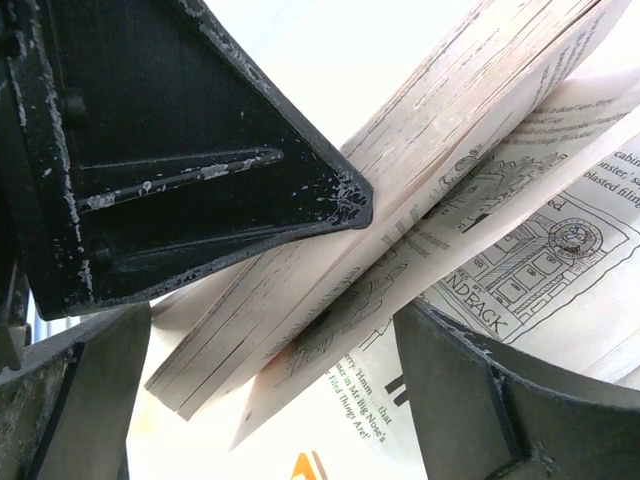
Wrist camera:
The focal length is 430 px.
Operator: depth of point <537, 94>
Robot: The depth is 5.6 inches.
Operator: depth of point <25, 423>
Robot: The depth is 2.8 inches.
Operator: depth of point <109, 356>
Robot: The depth is 4.2 inches.
